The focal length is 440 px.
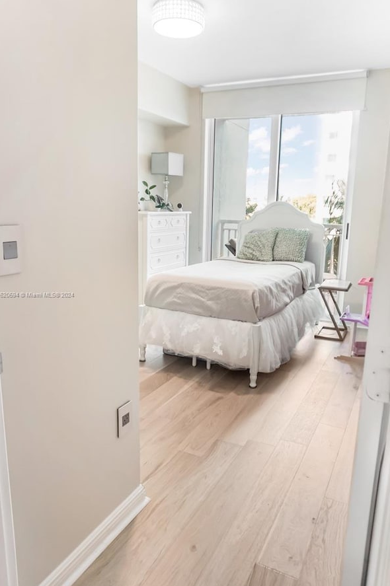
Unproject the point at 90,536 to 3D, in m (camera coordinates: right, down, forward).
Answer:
(-0.37, 0.87, 1.57)

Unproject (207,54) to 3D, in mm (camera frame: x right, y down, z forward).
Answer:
(114, -2225, 4126)

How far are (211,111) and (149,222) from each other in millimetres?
1722

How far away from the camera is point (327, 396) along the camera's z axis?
2.95 metres

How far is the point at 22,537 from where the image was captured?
4.18 feet

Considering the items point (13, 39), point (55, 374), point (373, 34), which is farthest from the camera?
point (373, 34)

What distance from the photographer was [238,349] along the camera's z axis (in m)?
3.08

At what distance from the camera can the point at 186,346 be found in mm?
3304

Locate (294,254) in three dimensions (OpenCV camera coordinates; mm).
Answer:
(971, -380, 4300)

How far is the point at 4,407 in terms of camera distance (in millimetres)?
1185

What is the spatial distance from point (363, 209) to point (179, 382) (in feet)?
9.49

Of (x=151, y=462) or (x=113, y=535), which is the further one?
(x=151, y=462)

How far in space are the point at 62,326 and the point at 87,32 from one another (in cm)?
88

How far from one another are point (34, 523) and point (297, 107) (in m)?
4.71

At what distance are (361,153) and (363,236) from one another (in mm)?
860

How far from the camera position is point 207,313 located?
3.21m

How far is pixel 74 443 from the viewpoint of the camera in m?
1.46

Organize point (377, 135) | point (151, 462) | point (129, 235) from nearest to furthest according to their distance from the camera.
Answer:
point (129, 235)
point (151, 462)
point (377, 135)

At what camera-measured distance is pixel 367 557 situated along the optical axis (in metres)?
0.92

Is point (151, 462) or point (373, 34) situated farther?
point (373, 34)

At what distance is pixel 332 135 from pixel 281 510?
4155mm

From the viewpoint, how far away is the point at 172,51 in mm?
4063
